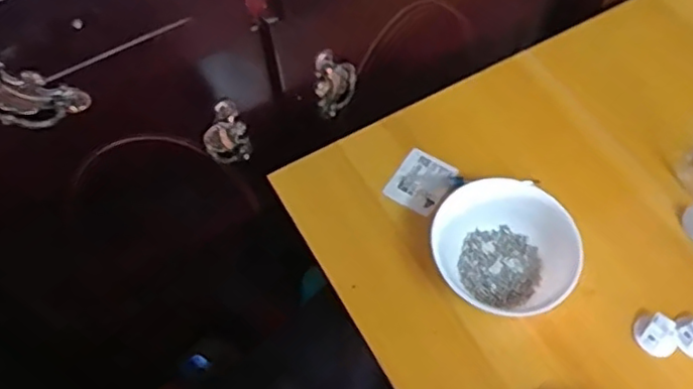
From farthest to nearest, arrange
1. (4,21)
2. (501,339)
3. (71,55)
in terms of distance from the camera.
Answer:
(501,339)
(71,55)
(4,21)

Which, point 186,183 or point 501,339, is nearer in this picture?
point 501,339

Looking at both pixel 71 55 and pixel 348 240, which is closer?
pixel 71 55

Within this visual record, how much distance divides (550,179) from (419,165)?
126 millimetres

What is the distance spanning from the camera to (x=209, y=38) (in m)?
0.488

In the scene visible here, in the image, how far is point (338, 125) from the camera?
0.656m

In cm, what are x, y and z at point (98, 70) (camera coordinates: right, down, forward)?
(-16.4, -8.3, 44.4)

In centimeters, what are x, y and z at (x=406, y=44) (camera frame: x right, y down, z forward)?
(5.7, -14.3, 63.5)

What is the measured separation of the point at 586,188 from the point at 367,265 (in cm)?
22.0

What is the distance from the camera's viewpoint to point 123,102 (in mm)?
480

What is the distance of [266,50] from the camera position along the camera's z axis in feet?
1.796

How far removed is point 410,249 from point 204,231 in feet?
0.693

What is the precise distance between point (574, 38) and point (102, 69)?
46.4 cm

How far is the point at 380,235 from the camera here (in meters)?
0.576

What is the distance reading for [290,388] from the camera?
1.956 ft

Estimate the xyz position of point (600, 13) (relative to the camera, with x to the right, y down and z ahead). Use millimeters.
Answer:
(265, -189, 690)

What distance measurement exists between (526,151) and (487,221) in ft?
0.353

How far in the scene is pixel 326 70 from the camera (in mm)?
590

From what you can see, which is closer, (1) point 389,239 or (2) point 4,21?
(2) point 4,21

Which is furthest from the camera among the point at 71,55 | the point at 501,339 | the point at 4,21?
the point at 501,339

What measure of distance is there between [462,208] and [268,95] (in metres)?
0.197

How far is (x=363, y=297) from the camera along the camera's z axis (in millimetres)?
544

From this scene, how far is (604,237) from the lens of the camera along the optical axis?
1.932 ft
